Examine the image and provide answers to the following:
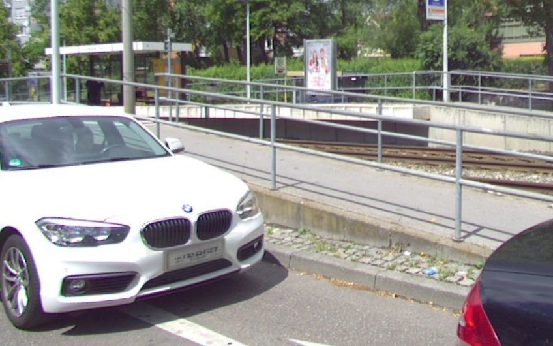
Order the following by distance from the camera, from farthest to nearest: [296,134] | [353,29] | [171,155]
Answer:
[353,29] > [296,134] > [171,155]

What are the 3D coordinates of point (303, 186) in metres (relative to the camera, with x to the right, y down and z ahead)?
(0.31, 0.14, 7.15)

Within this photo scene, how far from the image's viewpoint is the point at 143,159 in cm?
552

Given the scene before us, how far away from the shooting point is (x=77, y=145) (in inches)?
259

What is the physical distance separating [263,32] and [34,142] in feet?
140

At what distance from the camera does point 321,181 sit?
7406mm

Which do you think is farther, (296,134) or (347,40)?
(347,40)

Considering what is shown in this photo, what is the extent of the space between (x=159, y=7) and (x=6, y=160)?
53742 mm

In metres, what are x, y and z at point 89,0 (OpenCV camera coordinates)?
(-15.56, -14.18, 56.77)

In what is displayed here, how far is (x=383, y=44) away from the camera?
47513 millimetres

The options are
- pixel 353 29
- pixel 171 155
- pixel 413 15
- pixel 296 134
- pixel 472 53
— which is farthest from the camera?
pixel 353 29

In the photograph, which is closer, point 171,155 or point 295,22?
point 171,155

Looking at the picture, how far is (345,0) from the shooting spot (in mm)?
64063

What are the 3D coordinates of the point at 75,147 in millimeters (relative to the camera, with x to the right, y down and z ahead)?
(-1803, -243, 6330)

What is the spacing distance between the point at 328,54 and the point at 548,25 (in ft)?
31.4

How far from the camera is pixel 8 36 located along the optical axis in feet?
245

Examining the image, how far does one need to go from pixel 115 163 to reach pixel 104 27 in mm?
54873

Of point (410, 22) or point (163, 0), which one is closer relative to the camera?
point (410, 22)

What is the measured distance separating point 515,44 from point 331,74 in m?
47.6

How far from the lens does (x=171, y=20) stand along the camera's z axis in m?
53.8

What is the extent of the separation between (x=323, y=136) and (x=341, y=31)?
4401 cm

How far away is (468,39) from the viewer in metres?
28.0

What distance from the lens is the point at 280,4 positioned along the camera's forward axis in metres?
49.9
